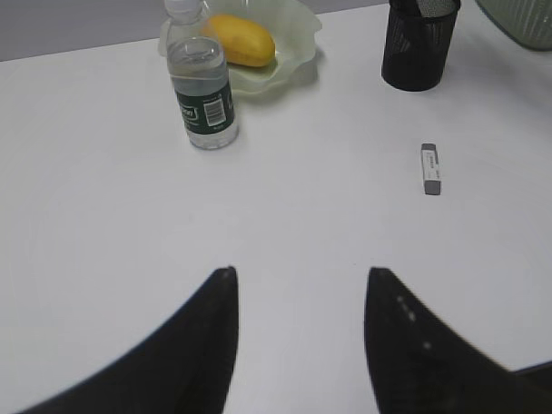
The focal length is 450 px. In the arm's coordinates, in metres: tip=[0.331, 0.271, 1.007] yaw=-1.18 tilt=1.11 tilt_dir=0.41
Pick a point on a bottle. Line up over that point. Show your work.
Bottle: pixel (196, 59)
Going straight down, the gripper lands: below the image
Error right in the image ≈ -0.097 m
Error up in the image ≈ 0.307 m
Image right, in the arm's axes = (cos(yaw), sin(yaw)) = (cos(-1.18), sin(-1.18)) = (0.381, -0.925)
Image up, in the arm's axes = (-sin(yaw), cos(yaw)) = (0.925, 0.381)
Move = error right × image right + error up × image up = -0.097 × (0.381, -0.925) + 0.307 × (0.925, 0.381) = (0.247, 0.207) m
Goal = tip + move = (0.331, 0.271) + (0.247, 0.207) = (0.578, 0.478) m
Length of the move = √(0.247² + 0.207²) = 0.322 m
Already lined up (within 0.02 m)? 0.322 ≥ 0.02, so no
